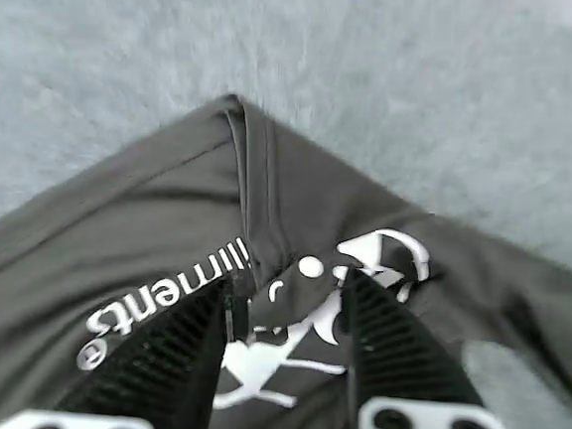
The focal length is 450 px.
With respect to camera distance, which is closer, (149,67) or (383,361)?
(383,361)

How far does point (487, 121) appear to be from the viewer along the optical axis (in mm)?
294

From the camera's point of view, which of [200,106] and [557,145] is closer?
[200,106]

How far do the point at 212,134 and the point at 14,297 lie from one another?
11.7cm

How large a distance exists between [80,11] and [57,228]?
108mm

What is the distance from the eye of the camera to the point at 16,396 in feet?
0.61

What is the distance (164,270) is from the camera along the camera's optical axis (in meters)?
0.21

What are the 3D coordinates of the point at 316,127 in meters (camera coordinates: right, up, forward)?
(0.017, 0.049, 0.252)

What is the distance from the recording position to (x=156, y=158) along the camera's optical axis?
0.22 m

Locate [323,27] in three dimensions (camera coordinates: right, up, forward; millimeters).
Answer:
(21, 108, 262)

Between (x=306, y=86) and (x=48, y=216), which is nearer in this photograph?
(x=48, y=216)

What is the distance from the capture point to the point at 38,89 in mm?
207

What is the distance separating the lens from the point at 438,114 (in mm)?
281

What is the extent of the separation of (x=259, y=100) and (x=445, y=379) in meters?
0.18

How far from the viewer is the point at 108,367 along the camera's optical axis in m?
0.09

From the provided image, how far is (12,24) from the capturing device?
0.21 m

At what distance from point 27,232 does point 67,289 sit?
0.101 ft

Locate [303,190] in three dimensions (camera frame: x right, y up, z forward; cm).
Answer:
(0.9, 1.2, 22.3)

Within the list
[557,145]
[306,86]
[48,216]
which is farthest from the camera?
[557,145]

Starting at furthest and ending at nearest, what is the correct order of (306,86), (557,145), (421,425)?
(557,145), (306,86), (421,425)

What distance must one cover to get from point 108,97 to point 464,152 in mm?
208

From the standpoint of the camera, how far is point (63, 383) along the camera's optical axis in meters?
0.19

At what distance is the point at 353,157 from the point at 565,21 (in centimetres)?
20.6
